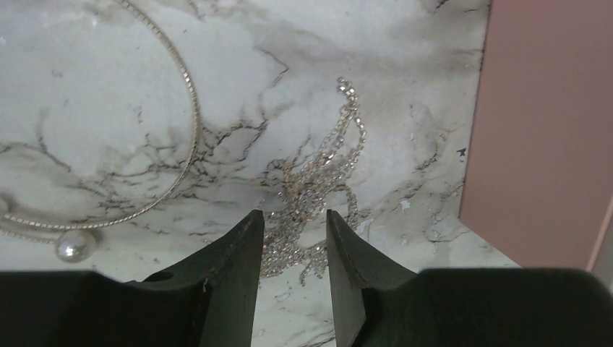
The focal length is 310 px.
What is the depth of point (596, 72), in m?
0.12
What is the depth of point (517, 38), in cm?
14.6
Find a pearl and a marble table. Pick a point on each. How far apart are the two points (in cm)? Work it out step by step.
Pearl: pixel (73, 246), depth ≈ 14.2 cm
Marble table: pixel (87, 87), depth ≈ 12.8 cm
Difference in the image plane ≈ 7.1 cm
Depth difference = 14.2 - 12.8 = 1.4 cm
Distance = √(difference in the image plane² + depth difference²) = √(7.1² + 1.4²) = 7.2 cm
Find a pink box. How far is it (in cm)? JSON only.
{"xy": [550, 130], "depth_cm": 13.7}
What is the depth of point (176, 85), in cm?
13.6
